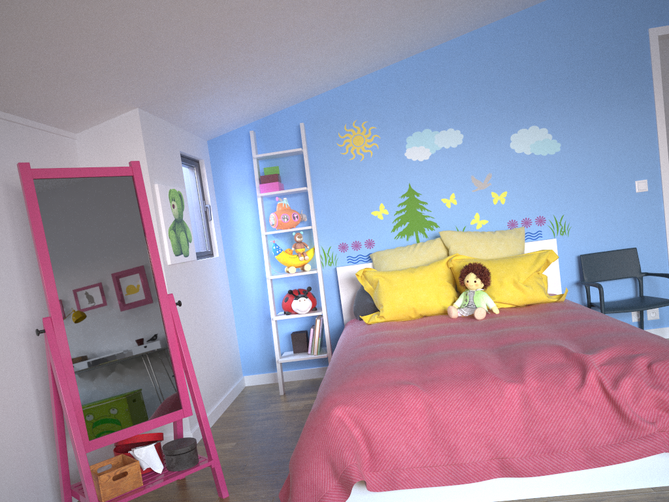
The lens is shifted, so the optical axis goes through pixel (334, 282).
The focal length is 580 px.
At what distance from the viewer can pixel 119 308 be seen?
94.5 inches

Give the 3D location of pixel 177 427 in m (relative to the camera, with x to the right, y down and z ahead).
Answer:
(-0.73, 0.67, 2.68)

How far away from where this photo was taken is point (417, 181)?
413cm

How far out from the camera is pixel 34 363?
2.49m

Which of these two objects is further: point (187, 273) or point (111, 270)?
point (187, 273)

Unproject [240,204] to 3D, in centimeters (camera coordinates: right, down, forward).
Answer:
(-69, -57, 425)

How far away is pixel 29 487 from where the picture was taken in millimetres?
2353

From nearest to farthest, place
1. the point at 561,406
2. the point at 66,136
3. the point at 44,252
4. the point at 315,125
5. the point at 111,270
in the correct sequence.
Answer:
the point at 561,406 → the point at 44,252 → the point at 111,270 → the point at 66,136 → the point at 315,125

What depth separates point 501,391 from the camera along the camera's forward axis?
2137mm

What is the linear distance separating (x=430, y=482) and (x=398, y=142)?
267cm

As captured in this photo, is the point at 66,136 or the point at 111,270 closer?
the point at 111,270

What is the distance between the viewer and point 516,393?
213cm

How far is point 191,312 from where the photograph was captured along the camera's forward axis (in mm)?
3431

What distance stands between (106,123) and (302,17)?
3.88 ft

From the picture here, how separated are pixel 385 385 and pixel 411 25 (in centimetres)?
224

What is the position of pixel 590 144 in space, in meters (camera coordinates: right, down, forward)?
(1.77, -0.96, 4.01)

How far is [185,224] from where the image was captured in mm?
3476

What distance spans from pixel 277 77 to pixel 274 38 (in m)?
0.61

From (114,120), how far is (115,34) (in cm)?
93

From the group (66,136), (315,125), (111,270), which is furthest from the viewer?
(315,125)

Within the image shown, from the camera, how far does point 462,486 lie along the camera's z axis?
7.02 ft

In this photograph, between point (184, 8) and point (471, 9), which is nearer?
point (184, 8)

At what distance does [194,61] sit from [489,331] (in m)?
1.94
